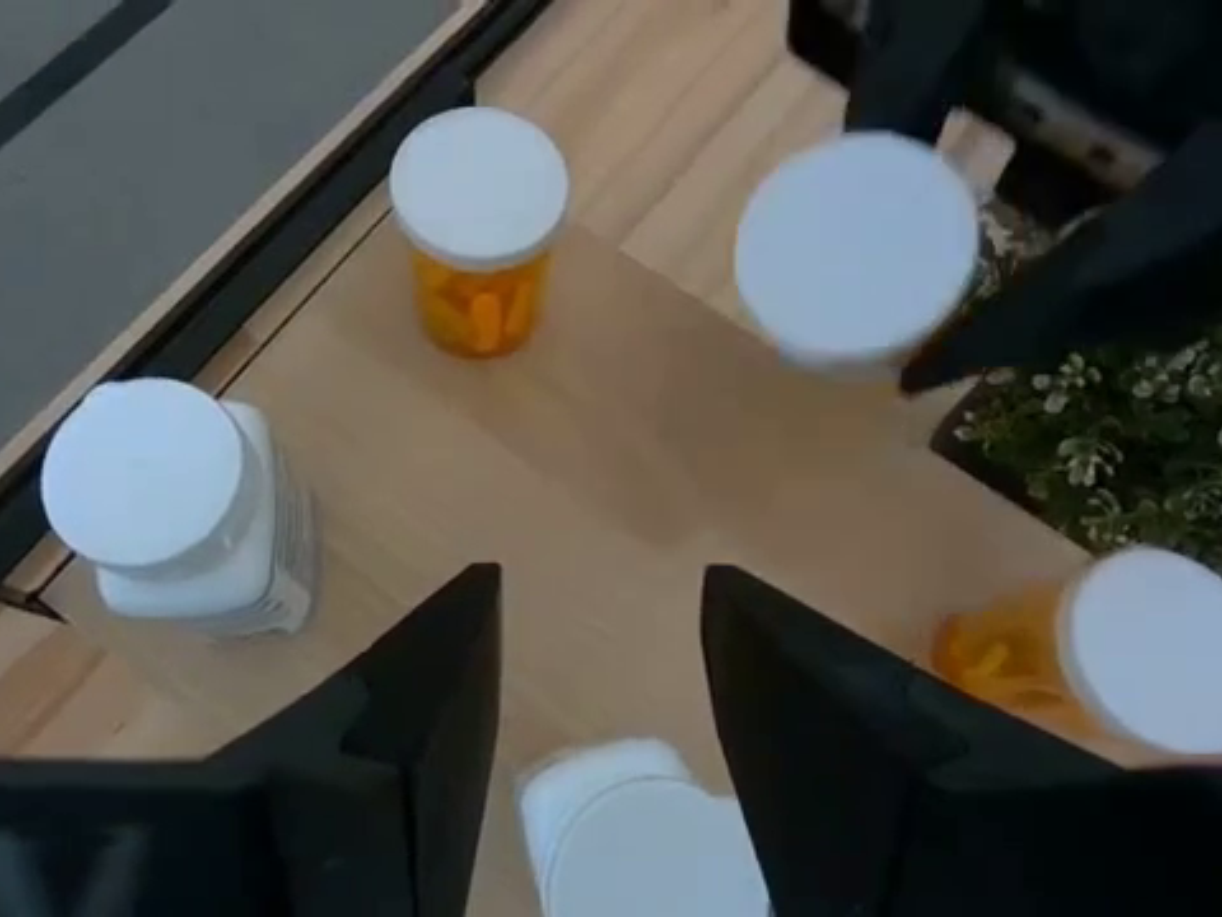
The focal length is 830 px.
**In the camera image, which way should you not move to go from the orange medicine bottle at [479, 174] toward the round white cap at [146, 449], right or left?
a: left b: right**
b

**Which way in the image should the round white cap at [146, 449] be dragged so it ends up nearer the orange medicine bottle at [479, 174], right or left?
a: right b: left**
a

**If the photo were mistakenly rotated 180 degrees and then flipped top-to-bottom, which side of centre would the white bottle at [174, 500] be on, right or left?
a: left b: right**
b

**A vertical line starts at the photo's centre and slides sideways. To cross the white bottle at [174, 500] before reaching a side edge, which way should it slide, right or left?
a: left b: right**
a

